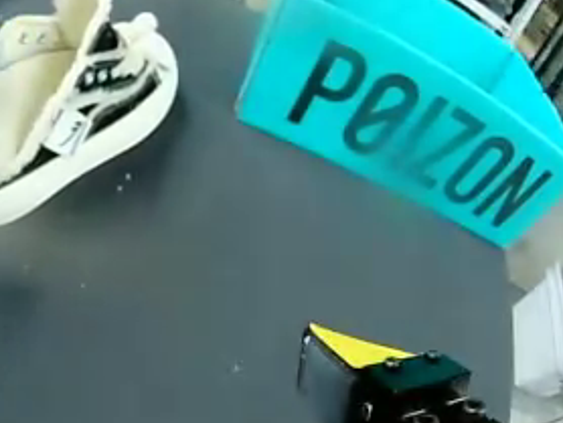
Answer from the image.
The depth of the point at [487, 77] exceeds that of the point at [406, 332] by 26 cm.
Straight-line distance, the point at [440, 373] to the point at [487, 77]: 68 cm.
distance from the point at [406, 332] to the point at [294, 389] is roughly 13 cm
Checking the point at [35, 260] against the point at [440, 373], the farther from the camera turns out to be the point at [35, 260].
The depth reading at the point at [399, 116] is 40 cm.
